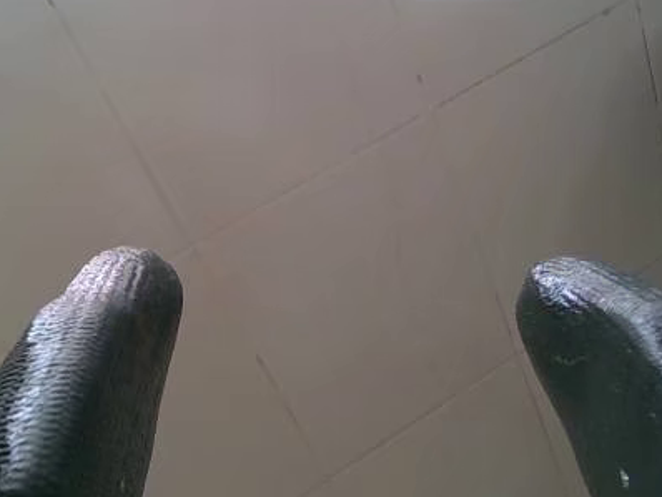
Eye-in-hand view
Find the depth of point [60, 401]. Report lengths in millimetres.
65 mm
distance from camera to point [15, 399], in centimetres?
6.4 cm
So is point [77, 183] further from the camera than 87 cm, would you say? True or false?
false
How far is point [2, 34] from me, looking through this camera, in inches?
14.0 in
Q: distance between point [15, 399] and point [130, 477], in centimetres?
1.9 cm
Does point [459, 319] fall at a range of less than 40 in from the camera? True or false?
true
